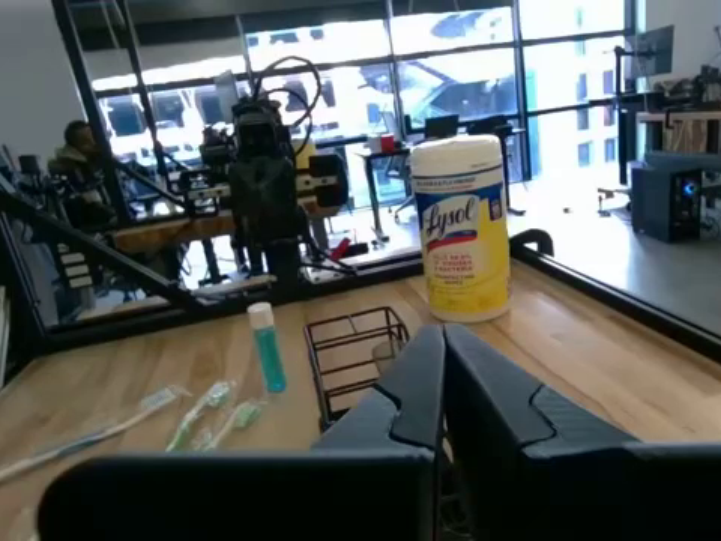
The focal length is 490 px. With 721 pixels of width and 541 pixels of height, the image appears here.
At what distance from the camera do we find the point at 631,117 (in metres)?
3.684

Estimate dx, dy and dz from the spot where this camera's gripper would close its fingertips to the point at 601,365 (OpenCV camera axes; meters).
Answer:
(0.210, 0.074, 0.340)

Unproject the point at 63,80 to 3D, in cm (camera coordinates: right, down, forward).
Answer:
(-192.8, -124.3, 333.6)

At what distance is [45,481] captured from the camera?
432 mm

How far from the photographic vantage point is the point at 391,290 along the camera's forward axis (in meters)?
0.731

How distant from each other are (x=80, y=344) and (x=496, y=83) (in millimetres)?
4498

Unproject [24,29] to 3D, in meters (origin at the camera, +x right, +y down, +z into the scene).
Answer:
(-2.110, -1.525, 3.244)

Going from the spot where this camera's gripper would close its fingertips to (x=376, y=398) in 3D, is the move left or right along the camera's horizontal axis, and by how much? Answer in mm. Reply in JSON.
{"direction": "left", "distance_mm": 18}

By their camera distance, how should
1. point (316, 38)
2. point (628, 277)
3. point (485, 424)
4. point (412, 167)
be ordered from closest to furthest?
point (485, 424) < point (412, 167) < point (628, 277) < point (316, 38)

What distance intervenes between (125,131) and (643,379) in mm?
3964

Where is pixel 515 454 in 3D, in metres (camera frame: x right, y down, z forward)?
(0.020, 0.023, 0.061)

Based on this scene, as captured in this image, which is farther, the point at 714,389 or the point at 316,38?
the point at 316,38

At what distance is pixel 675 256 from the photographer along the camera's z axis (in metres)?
2.787

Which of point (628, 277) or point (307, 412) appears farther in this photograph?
point (628, 277)

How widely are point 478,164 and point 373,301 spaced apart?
0.266m

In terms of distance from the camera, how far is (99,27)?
3.555m

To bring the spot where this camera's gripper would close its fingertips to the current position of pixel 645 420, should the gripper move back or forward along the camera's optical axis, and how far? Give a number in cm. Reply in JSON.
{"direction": "forward", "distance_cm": 26.1}

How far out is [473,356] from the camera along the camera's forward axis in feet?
0.281

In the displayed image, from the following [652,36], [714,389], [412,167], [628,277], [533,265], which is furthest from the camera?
[652,36]

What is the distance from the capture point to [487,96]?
176.52 inches

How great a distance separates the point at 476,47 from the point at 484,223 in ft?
14.472

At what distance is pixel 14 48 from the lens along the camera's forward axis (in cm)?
326.8

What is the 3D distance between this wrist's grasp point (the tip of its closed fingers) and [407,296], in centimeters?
59.4

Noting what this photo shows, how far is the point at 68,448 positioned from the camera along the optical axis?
0.466 meters

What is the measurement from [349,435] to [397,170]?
427.1cm

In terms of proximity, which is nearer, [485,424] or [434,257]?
[485,424]

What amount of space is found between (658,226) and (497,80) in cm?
215.3
